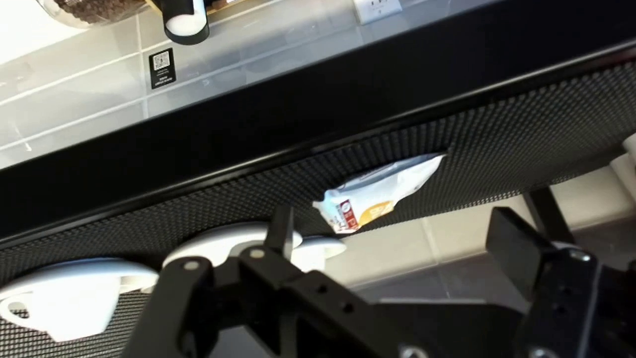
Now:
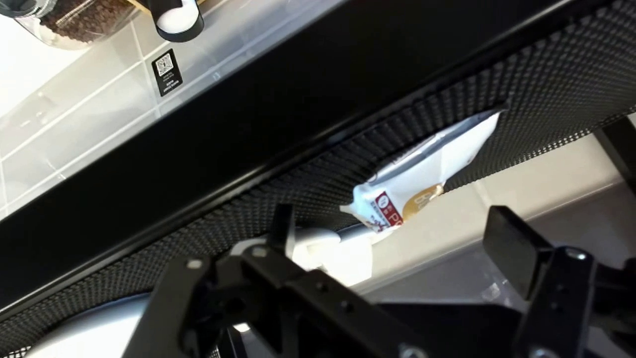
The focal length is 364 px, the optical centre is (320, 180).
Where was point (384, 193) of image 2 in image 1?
[348, 200]
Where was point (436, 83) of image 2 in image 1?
[399, 123]
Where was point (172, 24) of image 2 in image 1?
[179, 27]
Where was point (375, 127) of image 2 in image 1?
[350, 146]
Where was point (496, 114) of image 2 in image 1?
[439, 156]
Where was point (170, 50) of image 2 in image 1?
[169, 49]
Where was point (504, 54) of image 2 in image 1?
[448, 113]
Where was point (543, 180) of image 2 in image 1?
[478, 227]
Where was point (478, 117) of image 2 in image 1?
[427, 156]
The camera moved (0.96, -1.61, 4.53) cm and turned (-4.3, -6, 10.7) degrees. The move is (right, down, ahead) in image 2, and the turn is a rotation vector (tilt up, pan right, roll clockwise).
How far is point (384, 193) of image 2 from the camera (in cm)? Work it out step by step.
In image 1: (348, 200)
Lens distortion: small
Corrected for the turn = (348, 200) rotated by (4.3, 6, -10.7) degrees = (387, 164)
Parallax in y = 164 - 193 = -29 px
Pixels from centre = 164 - 180 = -16 px
Depth = (focal length × move down - pixels from centre × move ahead) / parallax = (364 × (-1.61) - (-16) × 4.53) / (-29) = (-586.04 - (-72.48)) / (-29) = -513.56 / (-29) = 17.7 cm
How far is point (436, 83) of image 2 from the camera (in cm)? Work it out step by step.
In image 1: (399, 123)
Lens distortion: small
Corrected for the turn = (399, 123) rotated by (4.3, 6, -10.7) degrees = (426, 75)
Parallax in x = 426 - 436 = -10 px
Pixels from centre = 426 - 320 = 106 px
Depth = (focal length × move right - pixels from centre × move ahead) / parallax = (364 × 0.96 - 106 × 4.53) / (-10) = (349.44 - 480.18) / (-10) = -130.74 / (-10) = 13.1 cm
